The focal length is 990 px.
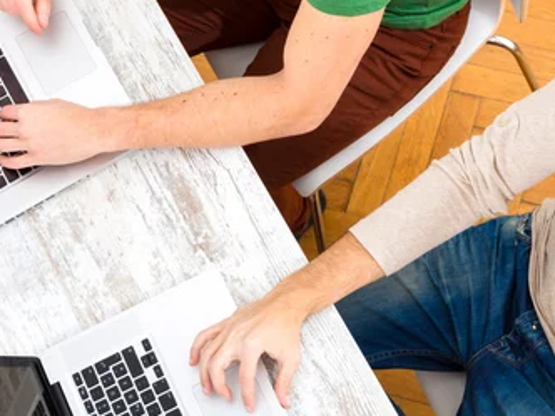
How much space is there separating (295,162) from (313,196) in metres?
0.17

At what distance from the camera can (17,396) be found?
1159 mm

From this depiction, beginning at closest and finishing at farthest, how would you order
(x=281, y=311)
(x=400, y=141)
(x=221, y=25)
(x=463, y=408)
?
(x=281, y=311) < (x=463, y=408) < (x=221, y=25) < (x=400, y=141)

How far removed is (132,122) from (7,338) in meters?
0.31

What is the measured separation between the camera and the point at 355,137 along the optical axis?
159cm

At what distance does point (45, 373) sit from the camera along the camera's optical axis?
4.00 ft

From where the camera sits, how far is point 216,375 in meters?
1.14

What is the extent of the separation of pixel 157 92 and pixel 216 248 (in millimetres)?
230

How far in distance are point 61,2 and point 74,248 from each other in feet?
1.13

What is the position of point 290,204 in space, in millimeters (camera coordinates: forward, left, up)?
(1952, -25, 7)

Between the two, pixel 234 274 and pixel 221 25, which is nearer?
pixel 234 274

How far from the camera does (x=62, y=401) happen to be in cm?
120

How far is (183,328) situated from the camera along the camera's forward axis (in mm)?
1206

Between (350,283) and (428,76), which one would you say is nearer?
(350,283)

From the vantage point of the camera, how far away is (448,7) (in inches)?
59.3

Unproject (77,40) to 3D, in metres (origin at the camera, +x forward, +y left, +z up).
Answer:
(1.34, 0.26, 0.22)

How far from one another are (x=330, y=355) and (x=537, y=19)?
1324mm

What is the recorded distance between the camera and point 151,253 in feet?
4.10

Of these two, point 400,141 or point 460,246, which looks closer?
point 460,246

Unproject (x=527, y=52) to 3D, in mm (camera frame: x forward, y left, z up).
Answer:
(2200, -562, 350)

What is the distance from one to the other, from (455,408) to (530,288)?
0.69ft

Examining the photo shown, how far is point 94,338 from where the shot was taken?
1.22m

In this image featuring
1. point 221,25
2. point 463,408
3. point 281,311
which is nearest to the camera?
point 281,311
